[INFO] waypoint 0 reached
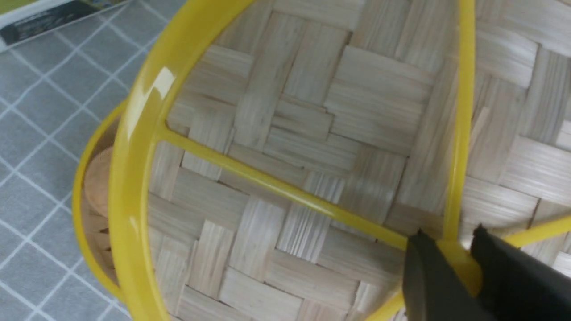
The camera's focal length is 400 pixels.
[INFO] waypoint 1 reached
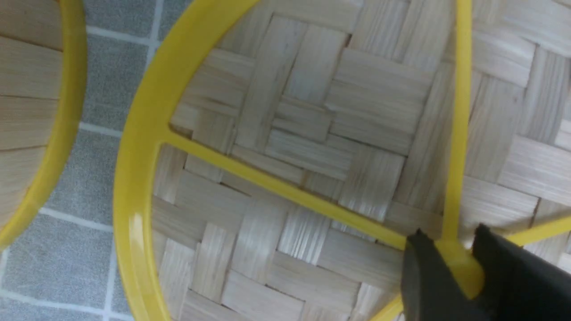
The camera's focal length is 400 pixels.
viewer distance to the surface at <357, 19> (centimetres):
12.8
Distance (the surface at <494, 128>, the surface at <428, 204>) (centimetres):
3.3
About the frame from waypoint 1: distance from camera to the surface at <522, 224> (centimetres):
13.5
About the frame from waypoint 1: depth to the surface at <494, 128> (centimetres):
13.2
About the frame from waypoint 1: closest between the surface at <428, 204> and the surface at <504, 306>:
surface at <504, 306>
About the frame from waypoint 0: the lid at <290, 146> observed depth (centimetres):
14.3
